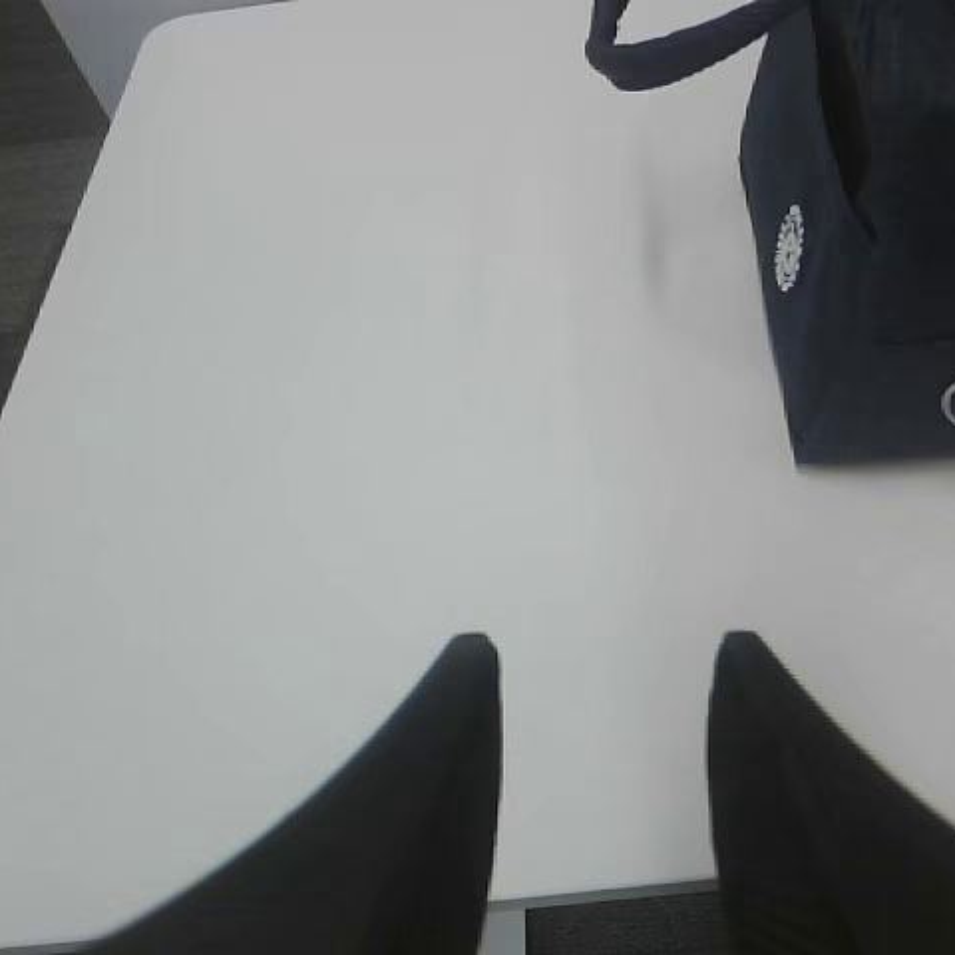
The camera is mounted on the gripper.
### how far left right up down to get on the bag at <942, 219>
A rough figure will do. Answer in a sentence.
Move the gripper 93 millimetres right and 37 millimetres up.

### Along the gripper's forward direction, how far do the fingertips have left to the bag at <942, 219>? A rough figure will do. Tell me briefly.
About 176 millimetres, forward only.

